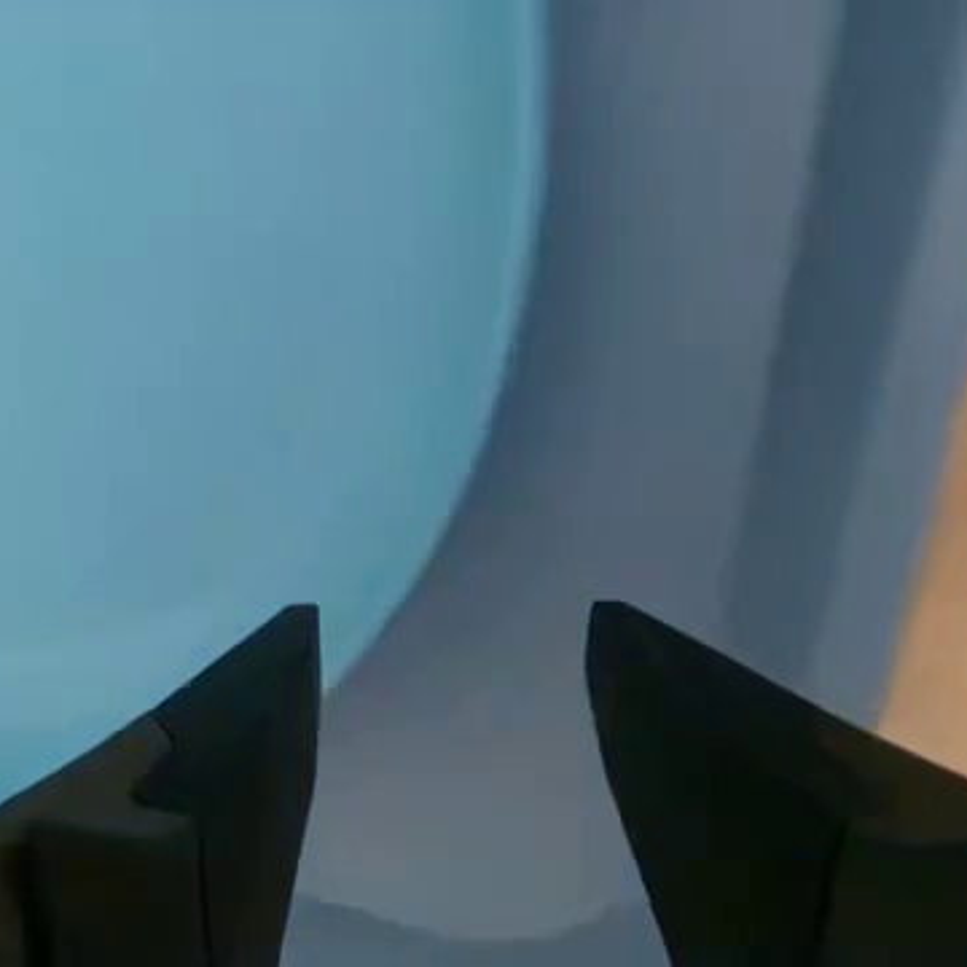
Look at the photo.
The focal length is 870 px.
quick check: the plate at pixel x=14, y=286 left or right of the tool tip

Left.

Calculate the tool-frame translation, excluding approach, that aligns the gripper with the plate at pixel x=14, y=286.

8.1 cm to the left, 3.3 cm up.

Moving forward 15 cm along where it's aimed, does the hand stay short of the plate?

No.

